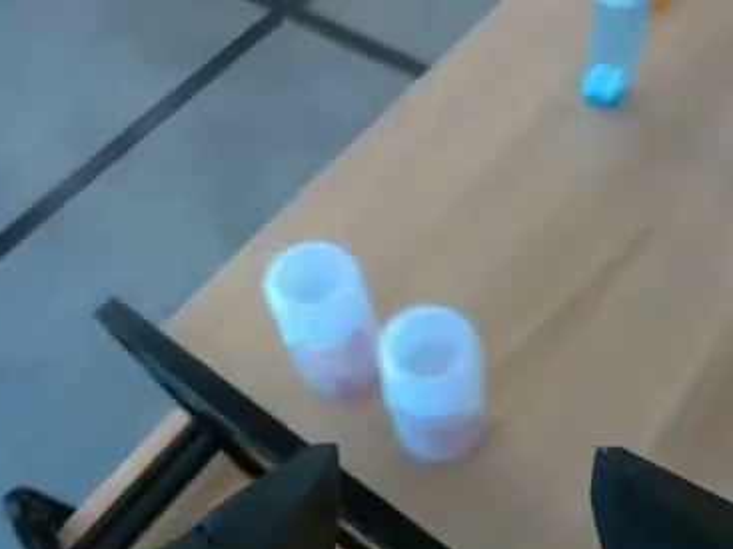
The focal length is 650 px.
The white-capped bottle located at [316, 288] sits 12.5 cm from the gripper's fingertips.
